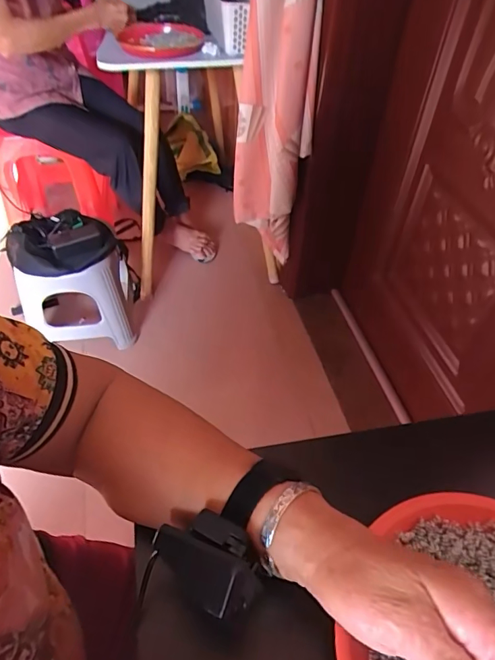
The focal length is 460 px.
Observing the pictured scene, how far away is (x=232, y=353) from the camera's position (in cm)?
155.7

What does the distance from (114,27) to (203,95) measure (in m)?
1.155

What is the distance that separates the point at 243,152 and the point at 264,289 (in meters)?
0.544

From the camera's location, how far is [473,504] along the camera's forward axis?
342 millimetres

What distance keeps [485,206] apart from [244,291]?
870mm

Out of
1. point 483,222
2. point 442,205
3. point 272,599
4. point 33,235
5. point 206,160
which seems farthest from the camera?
point 206,160

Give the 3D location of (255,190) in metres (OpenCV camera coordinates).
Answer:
(0.024, -0.390, 1.286)

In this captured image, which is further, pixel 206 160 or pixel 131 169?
pixel 206 160

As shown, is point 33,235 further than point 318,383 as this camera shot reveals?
No

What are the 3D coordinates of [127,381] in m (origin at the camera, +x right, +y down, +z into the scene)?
(-0.096, 0.042, 0.369)

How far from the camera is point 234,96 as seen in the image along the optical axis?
210.3 centimetres

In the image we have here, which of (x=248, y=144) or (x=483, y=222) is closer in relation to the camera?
(x=483, y=222)

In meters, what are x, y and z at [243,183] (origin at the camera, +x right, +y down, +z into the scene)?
(-0.010, -0.410, 1.289)

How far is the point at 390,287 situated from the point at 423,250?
0.200 m

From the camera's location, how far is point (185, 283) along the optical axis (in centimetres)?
163.1

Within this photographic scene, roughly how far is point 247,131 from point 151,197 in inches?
15.48

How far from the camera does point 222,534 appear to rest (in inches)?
10.31

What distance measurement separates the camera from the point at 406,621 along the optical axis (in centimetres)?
20.6

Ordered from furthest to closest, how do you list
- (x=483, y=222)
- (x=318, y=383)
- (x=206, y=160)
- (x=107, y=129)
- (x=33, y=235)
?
(x=206, y=160) → (x=318, y=383) → (x=107, y=129) → (x=33, y=235) → (x=483, y=222)

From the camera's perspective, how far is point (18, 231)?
3.762 feet

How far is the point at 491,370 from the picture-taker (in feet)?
3.210

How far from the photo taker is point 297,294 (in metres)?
1.624

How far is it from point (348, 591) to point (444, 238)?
96.5cm
